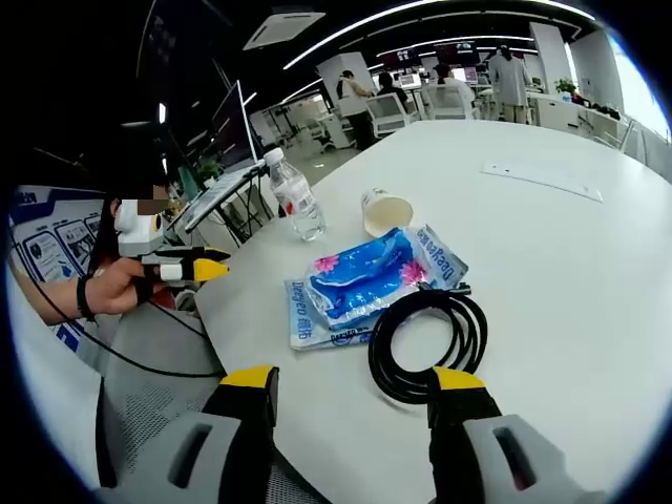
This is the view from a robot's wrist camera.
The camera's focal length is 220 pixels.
Prompt: What's the grasp width for the bottle seen at column 290, row 188 in centimetres?
Response: 5.6

Prompt: How much distance lies between the paper cup seen at column 385, row 210 and the bottle seen at column 290, row 188, point to point in centimetres?
Response: 15.4

